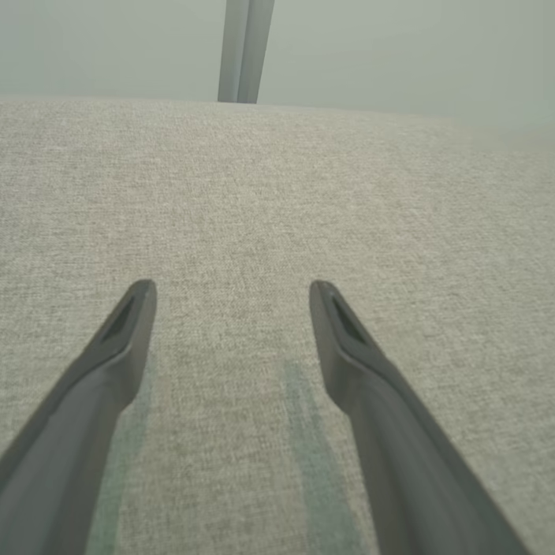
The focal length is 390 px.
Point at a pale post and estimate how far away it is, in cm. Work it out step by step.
Pixel: (247, 47)
Opposite edges: (221, 47), (265, 53)
Apparent size = √((265 - 221)² + (53 - 47)²) = 44 px
Real size ≈ 6.4 cm
Depth = focal length × real size / apparent size = 390 × 6.4 / 44 = 56.7 cm
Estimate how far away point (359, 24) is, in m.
0.554
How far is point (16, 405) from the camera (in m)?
0.101
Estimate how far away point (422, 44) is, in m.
0.596
